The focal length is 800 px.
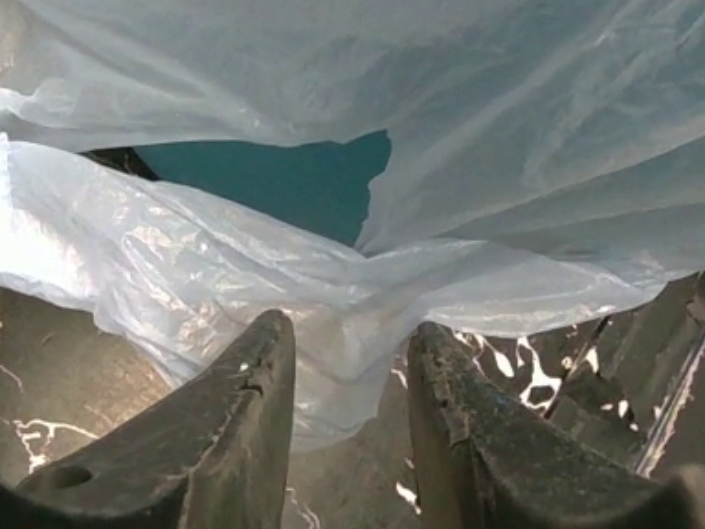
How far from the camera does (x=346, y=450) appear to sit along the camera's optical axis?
0.336 meters

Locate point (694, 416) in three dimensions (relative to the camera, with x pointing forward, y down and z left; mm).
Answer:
(450, 86, -195)

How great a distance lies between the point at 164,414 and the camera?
96mm

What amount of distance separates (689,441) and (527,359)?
0.125 m

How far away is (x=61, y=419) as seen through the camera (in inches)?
11.05

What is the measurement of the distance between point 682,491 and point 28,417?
0.902 ft

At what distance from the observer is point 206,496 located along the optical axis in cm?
7.3

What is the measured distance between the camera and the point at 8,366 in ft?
0.898

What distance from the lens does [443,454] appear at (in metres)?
0.095

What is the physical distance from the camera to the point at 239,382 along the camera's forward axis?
0.107 metres

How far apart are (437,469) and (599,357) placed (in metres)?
0.345

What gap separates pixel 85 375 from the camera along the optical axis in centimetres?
28.6

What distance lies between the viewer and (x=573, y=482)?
0.074m

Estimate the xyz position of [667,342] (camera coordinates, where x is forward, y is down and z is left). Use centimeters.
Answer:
(45.0, 4.4, -17.9)

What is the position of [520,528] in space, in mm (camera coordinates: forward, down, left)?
(54, 18, -11)
